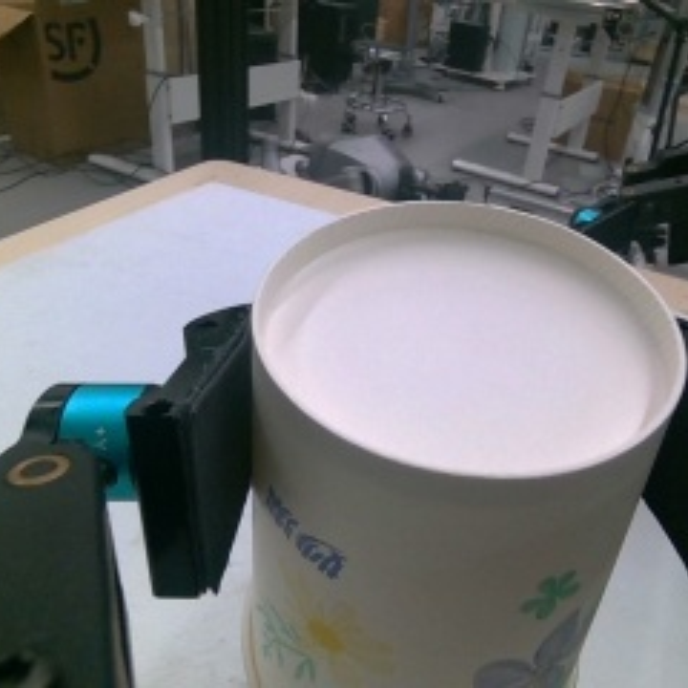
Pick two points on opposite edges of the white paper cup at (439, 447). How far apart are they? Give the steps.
Real size ≈ 5.0 cm
Edge pixels: (256, 442), (651, 453)
Size in pixels = sqrt((651 - 256)^2 + (453 - 442)^2) = 395 px
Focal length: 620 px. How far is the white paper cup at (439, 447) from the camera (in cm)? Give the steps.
Distance = focal length * real size / size in pixels = 620 * 5.0 / 395 = 7.8 cm
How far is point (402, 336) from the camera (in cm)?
8.8
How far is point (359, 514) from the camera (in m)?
0.075
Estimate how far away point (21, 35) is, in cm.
211.1
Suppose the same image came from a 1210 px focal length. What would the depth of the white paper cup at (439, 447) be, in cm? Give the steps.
Distance = focal length * real size / size in pixels = 1210 * 5.0 / 395 = 15.3 cm
